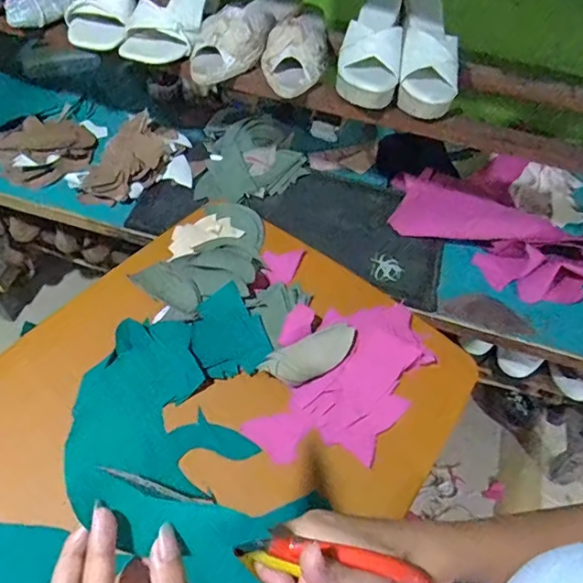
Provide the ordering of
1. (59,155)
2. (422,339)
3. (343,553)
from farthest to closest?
(59,155)
(422,339)
(343,553)

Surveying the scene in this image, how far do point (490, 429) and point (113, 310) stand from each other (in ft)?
3.763

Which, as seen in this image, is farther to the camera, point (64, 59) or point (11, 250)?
point (11, 250)

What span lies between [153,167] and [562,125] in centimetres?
73.1

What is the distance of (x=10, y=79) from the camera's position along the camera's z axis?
3.574ft

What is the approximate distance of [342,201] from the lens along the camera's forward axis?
954 mm

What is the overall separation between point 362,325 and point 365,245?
27.1 centimetres

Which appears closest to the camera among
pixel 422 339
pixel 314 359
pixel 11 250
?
pixel 314 359

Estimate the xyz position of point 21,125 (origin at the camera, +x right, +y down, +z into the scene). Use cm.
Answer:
(-53.4, -32.7, 100.3)

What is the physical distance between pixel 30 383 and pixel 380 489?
1.472 ft

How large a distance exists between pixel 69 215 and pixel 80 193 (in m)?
0.046

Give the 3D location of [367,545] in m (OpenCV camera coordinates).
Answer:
(0.045, 0.151, 0.307)

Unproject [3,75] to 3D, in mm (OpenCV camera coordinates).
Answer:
(-621, -465, 1092)

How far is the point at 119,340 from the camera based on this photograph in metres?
0.635

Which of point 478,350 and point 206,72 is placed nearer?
point 206,72

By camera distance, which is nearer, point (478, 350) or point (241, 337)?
point (241, 337)

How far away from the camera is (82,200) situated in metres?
0.932

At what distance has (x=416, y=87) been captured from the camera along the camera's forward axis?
0.711m

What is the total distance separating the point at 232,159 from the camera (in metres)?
0.973

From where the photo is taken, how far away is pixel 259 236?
77.7 cm

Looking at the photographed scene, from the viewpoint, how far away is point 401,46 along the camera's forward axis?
0.741m

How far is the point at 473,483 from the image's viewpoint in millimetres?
1366

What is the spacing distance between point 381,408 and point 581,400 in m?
0.633
